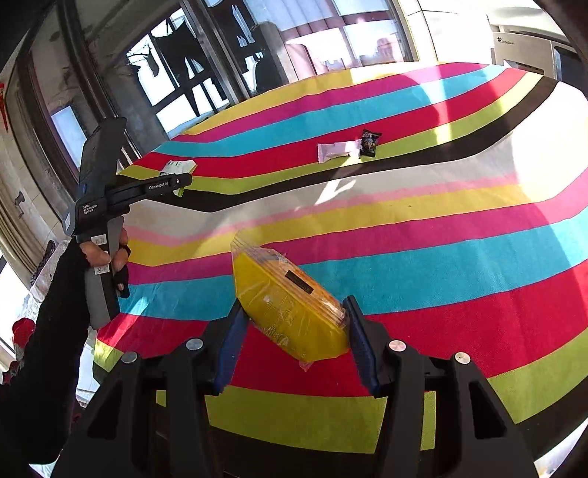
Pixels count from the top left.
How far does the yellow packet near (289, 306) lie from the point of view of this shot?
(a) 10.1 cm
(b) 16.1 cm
a
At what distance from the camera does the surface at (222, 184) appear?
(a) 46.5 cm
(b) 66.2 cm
a
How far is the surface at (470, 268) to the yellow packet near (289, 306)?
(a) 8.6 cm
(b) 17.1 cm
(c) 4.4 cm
b
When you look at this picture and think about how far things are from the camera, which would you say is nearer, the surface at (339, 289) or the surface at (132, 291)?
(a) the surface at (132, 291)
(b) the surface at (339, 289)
b
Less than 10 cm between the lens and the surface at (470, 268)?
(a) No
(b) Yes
a
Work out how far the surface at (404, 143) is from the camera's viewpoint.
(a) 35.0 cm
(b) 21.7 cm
a
